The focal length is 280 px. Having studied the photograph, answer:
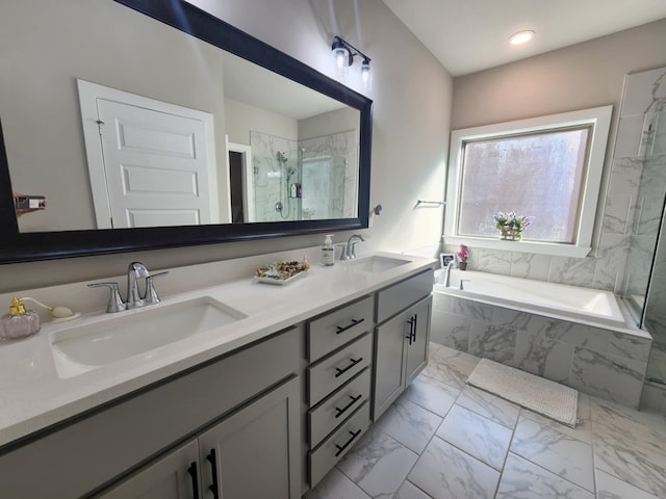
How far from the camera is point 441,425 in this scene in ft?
5.14

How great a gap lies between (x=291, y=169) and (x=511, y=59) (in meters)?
2.51

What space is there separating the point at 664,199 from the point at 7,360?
128 inches

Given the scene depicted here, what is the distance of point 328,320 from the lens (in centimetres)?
102

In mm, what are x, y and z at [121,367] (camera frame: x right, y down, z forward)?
(-449, 251, 584)

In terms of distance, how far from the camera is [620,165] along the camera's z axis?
2.20 meters

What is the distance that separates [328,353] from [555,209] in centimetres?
270

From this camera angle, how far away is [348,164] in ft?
5.87

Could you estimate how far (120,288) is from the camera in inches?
37.6

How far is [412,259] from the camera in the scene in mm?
1808

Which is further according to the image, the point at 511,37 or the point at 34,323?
the point at 511,37

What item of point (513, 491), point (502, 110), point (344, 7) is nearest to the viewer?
point (513, 491)

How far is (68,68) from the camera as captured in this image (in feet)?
2.65

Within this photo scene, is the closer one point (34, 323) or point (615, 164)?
point (34, 323)

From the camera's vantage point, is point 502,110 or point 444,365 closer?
point 444,365

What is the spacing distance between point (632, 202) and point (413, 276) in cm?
208

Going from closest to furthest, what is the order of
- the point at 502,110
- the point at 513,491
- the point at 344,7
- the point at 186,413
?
1. the point at 186,413
2. the point at 513,491
3. the point at 344,7
4. the point at 502,110

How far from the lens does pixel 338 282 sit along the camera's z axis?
127cm

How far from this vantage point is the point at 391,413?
165cm

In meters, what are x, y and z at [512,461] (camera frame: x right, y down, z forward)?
(0.89, 1.05, 1.36)

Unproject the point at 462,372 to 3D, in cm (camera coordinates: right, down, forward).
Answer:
(97, 92, 206)

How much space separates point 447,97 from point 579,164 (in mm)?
1345

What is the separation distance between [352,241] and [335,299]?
87 cm
